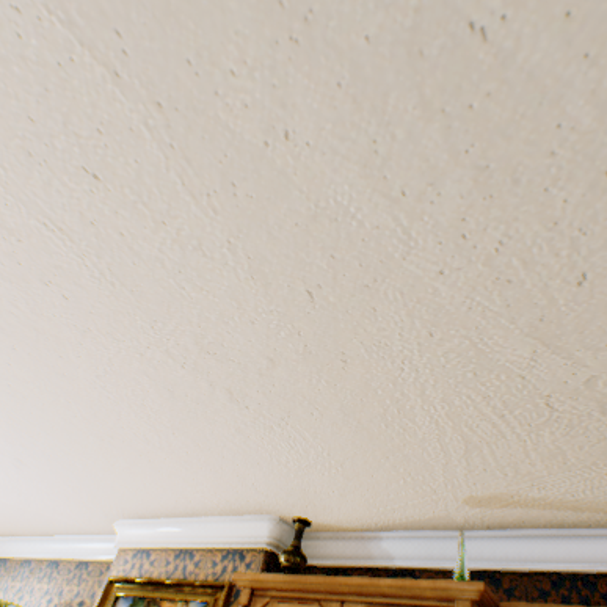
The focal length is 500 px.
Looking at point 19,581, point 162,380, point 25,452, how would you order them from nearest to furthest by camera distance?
point 162,380, point 25,452, point 19,581

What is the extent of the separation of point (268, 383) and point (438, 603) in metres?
1.33

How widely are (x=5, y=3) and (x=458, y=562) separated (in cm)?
360

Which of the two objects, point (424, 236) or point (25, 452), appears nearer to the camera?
point (424, 236)

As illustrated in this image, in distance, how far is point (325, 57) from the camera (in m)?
1.41

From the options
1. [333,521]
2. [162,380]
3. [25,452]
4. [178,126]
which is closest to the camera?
[178,126]

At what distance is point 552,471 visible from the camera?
8.35 feet

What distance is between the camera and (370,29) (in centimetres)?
134

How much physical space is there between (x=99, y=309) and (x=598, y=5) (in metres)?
2.15

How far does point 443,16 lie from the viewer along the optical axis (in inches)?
50.6

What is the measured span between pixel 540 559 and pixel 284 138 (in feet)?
9.60

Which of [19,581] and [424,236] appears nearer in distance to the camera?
[424,236]

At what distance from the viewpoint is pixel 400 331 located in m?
2.07

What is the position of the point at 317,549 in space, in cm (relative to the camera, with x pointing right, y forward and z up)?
(11, 379, -195)

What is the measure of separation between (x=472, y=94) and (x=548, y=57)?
7.4 inches

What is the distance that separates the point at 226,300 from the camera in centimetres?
216

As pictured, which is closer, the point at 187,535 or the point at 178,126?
the point at 178,126

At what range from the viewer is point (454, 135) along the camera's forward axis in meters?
1.47

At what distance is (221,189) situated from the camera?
1773 mm

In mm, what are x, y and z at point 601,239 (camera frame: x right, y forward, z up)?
(936, 1593, 195)

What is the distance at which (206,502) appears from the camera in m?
3.88

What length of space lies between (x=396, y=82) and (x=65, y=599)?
5.75m

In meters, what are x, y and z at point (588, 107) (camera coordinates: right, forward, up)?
(0.74, 1.35, 0.50)
